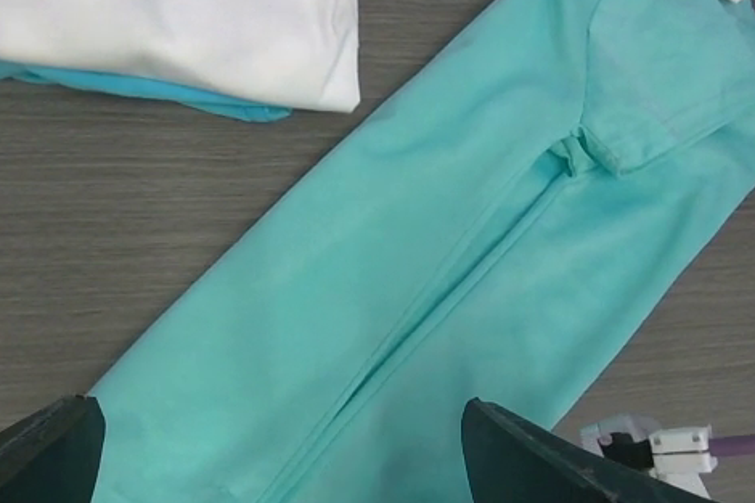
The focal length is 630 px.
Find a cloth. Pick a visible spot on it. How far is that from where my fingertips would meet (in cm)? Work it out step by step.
Where the fingertips would meet: pixel (281, 413), depth ≈ 14.9 cm
Cloth: pixel (481, 245), depth ≈ 40.0 cm
Forward = object depth − fingertip depth = 40.0 − 14.9 = 25.1 cm
Right of the fingertips ≈ 12.1 cm
Down from the fingertips ≈ -7.6 cm
Total distance = √(forward² + right² + down²) = √(25.1² + 12.1² + (-7.6)²) = 28.9 cm
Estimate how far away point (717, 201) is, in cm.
43.8
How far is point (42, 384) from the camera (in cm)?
34.2
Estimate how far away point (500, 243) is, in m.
0.402
